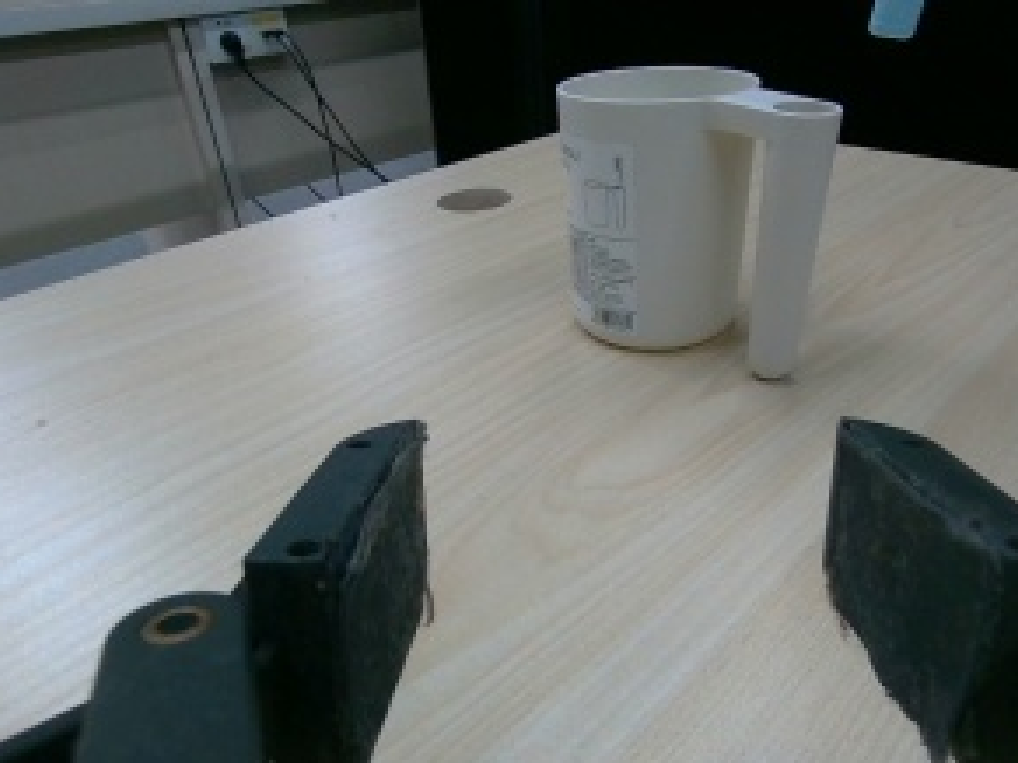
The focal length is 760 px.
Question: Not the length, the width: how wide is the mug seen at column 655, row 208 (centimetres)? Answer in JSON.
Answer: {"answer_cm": 9.2}

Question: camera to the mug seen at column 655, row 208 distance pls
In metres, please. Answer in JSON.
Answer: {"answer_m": 0.270}

